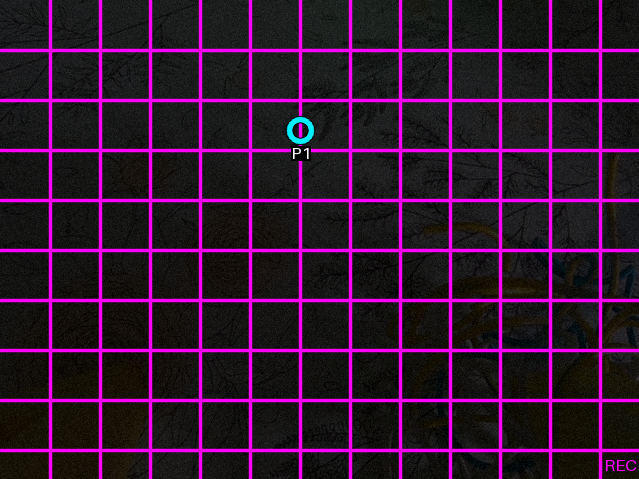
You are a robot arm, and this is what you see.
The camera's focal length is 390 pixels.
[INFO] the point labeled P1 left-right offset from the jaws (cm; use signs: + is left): 1.0
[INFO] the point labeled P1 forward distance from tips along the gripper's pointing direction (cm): 6.7
